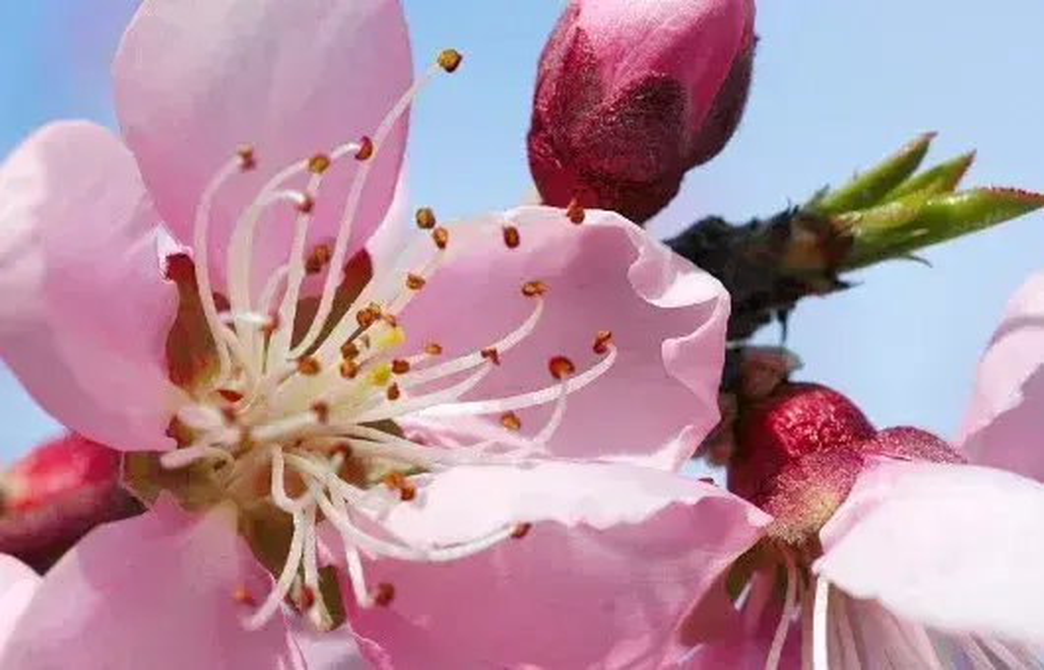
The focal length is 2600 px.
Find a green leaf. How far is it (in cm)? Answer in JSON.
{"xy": [930, 221], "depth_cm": 9.3}
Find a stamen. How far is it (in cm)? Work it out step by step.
Location: (353, 211)
Edge pixels: (294, 355), (432, 67)
Apparent size = sqrt((432 - 294)**2 + (355 - 67)**2) = 319 px
Actual size ~ 1.1 cm
Depth = focal length * actual size / apparent size = 2600 * 1.1 / 319 = 9.0 cm
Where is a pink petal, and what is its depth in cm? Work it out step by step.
Location: (576, 310)
Edge pixels: (450, 263), (714, 393)
Apparent size = sqrt((714 - 450)**2 + (393 - 263)**2) = 294 px
Actual size ~ 1.0 cm
Depth = focal length * actual size / apparent size = 2600 * 1.0 / 294 = 8.8 cm
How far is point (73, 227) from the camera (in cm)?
7.9
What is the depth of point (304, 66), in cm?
8.7
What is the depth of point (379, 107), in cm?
8.8
